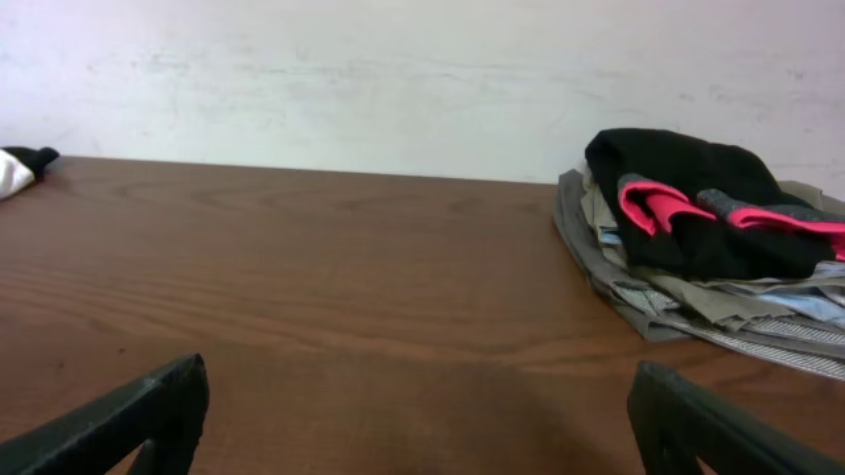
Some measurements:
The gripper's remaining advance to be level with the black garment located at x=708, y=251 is 21.0 cm.
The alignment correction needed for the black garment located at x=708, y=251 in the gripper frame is 21.2 cm right and 6.9 cm down.
